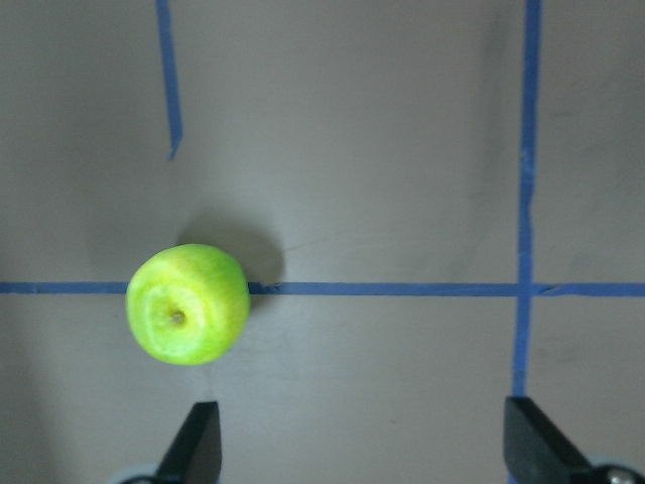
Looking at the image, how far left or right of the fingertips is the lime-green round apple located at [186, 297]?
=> 10.0 cm to the left
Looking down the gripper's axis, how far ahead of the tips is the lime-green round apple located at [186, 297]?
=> 14.0 cm
